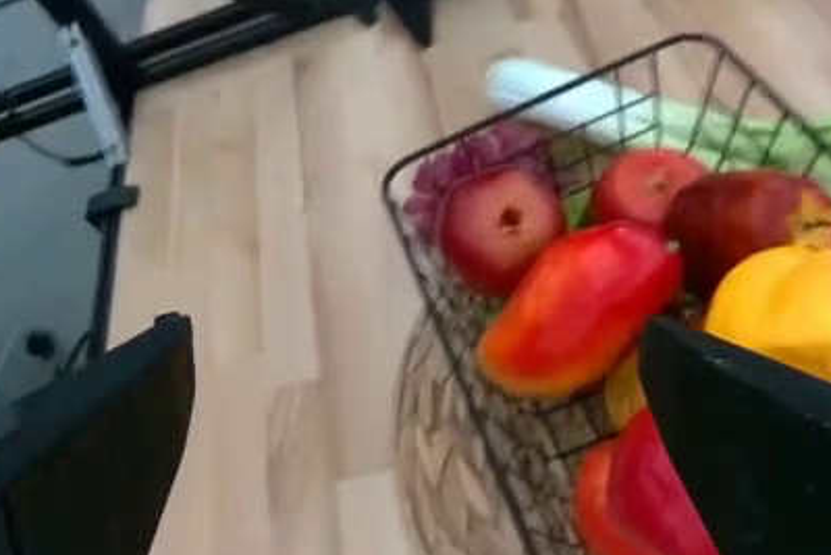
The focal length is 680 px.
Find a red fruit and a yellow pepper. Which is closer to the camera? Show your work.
Red fruit: at (501, 215), depth ≈ 38.9 cm
Yellow pepper: at (807, 302), depth ≈ 27.0 cm
Compare the depths: 27.0 < 38.9
Closer to the camera: yellow pepper
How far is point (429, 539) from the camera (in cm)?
42.3
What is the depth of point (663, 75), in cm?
56.7
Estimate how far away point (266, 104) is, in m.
0.714
